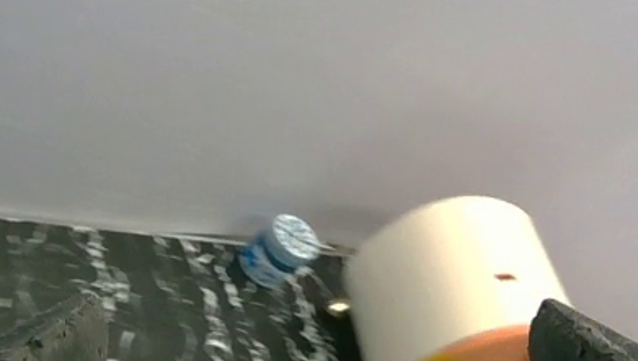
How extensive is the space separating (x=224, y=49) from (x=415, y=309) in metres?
0.33

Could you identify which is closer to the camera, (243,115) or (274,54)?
(274,54)

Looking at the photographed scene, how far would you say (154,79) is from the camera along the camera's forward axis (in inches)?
24.23

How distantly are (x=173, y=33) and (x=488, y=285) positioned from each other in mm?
390

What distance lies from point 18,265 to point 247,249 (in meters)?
0.27

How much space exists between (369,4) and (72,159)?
1.003 feet

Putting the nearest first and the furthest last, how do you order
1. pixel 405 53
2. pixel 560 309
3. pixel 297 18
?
pixel 560 309 → pixel 297 18 → pixel 405 53

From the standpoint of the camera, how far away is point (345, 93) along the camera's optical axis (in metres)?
0.72

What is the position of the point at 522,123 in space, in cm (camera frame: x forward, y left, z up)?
(84.0, -24.2, 6.7)

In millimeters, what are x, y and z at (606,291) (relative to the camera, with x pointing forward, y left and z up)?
(909, -376, -146)

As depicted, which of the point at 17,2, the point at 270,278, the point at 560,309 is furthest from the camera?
the point at 270,278

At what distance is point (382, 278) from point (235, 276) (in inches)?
6.77

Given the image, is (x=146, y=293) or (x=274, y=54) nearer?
(x=274, y=54)

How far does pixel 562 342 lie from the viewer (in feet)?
0.41

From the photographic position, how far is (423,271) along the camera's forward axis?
0.75 metres

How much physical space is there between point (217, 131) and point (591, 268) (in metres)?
0.54

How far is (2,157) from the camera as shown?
0.63 metres

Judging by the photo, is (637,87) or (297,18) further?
(637,87)

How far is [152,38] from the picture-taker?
578mm

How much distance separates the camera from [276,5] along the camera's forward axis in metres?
0.59

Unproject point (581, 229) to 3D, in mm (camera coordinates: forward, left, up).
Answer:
(951, -357, -67)

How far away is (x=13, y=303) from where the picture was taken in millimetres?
622

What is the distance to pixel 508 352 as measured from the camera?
710mm
